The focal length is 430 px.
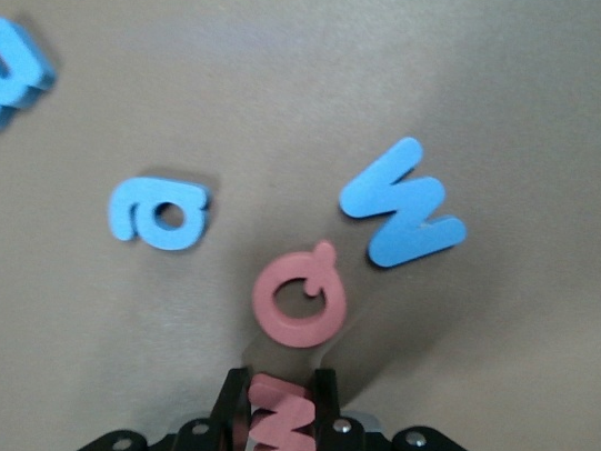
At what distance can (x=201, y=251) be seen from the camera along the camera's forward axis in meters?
0.15

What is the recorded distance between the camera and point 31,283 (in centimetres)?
16.3

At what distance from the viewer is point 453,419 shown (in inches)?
6.13

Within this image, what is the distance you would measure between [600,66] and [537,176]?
0.127 feet

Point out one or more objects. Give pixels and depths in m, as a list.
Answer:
- red zigzag letter (283,430): 0.151 m

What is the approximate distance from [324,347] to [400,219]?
0.179 feet

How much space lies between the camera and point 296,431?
0.15 m

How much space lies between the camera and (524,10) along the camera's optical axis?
13.4 cm

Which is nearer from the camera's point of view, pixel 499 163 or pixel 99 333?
pixel 499 163

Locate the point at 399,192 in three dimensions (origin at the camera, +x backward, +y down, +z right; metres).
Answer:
(-0.139, -0.011, 0.032)

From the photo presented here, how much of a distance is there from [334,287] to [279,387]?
0.04 m

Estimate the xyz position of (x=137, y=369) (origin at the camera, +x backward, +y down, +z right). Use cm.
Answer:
(-16.4, 5.5, -6.3)

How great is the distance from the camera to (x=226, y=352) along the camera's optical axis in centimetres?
16.0

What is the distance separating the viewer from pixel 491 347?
0.494ft

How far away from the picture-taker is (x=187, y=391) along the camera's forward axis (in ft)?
0.54

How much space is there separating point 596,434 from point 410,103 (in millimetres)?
137

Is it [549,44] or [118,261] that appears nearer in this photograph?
[549,44]
